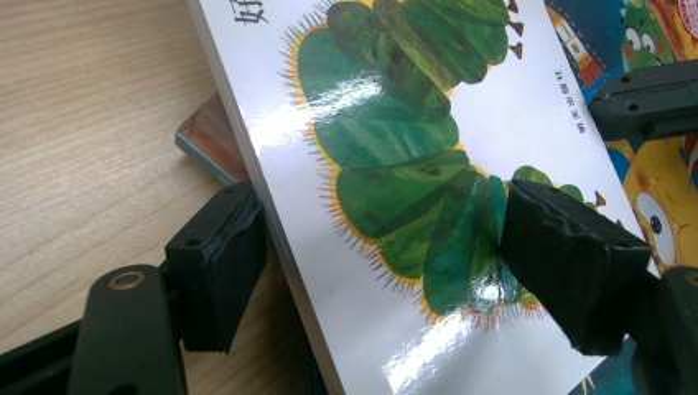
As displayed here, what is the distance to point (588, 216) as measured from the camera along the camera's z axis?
0.071 meters

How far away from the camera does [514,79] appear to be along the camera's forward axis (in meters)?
0.123

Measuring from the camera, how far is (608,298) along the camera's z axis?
0.062m

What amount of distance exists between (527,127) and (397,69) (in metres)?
0.055

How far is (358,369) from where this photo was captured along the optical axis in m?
0.077

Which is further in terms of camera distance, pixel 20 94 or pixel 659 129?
pixel 659 129

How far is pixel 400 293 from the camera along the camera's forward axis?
8.2 centimetres

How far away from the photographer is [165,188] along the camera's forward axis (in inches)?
4.44

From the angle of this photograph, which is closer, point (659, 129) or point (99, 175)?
point (99, 175)

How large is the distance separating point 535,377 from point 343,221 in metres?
0.064

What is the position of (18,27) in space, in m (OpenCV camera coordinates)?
(-0.097, -0.050, 0.104)

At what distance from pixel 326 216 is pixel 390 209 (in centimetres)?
1.6

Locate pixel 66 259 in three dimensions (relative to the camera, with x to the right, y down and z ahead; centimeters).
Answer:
(-8.0, 1.7, 10.0)

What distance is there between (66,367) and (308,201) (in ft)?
0.163

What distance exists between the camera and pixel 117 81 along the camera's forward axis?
0.112m

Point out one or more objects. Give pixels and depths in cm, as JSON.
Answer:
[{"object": "cover", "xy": [412, 124], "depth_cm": 9.1}]

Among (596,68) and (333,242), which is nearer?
(333,242)

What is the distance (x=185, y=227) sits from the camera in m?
0.070
